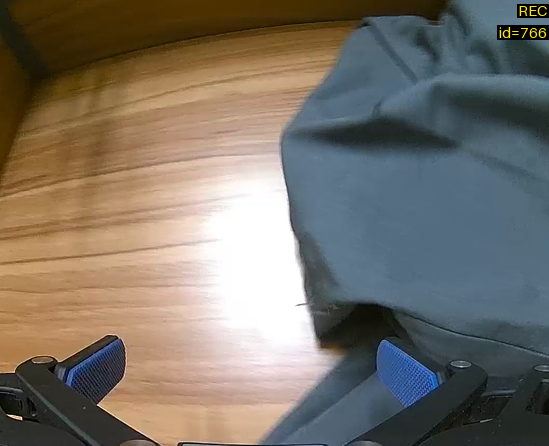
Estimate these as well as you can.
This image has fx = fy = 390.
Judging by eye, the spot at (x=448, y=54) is 29.6 centimeters from the camera.
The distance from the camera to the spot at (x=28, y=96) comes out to 38.3 centimeters.
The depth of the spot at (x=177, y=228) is 27.9 centimeters.
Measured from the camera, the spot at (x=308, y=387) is 21.7 centimeters away.
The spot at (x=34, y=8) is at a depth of 32.1 centimeters.
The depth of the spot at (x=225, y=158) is 30.8 centimeters.
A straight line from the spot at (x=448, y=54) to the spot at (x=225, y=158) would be 21.6 centimeters long.
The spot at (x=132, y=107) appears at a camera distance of 35.1 centimeters.
